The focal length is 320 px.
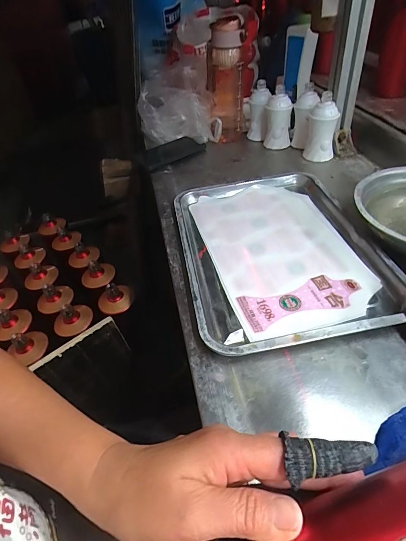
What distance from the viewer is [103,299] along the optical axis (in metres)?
0.694

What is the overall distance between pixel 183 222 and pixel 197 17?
0.733m

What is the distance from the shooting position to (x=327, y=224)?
482 millimetres

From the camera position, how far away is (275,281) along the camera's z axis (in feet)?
1.391

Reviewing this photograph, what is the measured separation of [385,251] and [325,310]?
120 mm

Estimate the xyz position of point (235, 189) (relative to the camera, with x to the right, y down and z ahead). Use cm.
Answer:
(5.9, -14.6, 58.0)

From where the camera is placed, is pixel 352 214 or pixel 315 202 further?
pixel 315 202

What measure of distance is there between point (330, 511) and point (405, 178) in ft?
1.601

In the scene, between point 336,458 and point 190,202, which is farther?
point 190,202

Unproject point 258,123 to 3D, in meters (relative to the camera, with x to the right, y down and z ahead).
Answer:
(0.124, -0.330, 0.723)

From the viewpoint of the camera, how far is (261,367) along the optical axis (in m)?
0.340

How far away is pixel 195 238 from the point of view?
0.498m

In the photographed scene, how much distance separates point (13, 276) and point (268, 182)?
29.34 inches

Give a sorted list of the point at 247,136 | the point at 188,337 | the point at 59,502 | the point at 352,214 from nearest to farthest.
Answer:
the point at 59,502 < the point at 188,337 < the point at 352,214 < the point at 247,136

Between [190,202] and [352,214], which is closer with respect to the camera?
[352,214]

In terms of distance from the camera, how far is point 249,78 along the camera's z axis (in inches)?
38.16

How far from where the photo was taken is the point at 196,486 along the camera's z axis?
6.76 inches

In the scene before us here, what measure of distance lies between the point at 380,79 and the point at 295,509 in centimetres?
92.5

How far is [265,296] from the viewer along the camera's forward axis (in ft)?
1.334

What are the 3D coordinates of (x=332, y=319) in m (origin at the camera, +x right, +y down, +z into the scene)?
(0.149, 0.057, 0.370)

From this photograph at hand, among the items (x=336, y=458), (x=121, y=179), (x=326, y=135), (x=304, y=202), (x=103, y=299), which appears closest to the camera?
(x=336, y=458)

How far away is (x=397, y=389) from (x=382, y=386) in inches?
0.51

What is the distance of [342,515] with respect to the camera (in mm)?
166
